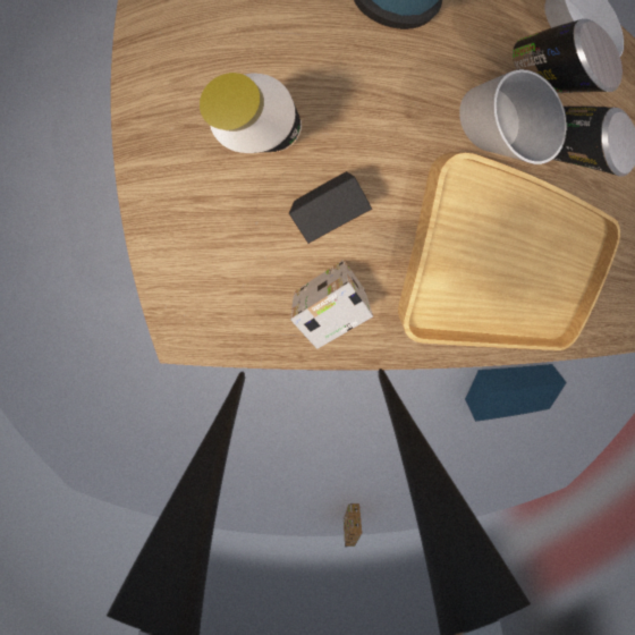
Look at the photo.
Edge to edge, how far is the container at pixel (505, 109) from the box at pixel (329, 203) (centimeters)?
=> around 13 cm
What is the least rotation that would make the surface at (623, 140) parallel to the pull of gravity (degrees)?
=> around 90°
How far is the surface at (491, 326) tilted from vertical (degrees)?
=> around 90°
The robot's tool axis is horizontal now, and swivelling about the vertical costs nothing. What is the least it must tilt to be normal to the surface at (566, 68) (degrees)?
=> around 0°
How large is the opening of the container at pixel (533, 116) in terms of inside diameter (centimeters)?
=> around 8 cm
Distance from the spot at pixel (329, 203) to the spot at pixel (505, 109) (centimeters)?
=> around 23 cm
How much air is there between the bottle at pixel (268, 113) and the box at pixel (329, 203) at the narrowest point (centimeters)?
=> around 5 cm
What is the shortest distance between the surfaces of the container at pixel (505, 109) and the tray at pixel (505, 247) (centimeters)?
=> around 1 cm
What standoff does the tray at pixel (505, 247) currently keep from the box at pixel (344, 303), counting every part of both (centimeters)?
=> around 5 cm
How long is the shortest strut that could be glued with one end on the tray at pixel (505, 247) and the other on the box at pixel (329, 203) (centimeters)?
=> around 7 cm
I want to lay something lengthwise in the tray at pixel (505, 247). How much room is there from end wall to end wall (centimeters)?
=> around 32 cm
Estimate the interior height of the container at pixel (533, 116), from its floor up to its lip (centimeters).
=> around 7 cm
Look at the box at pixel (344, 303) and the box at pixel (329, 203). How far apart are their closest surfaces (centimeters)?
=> around 5 cm
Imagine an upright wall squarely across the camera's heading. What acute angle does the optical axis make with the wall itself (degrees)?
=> around 32°
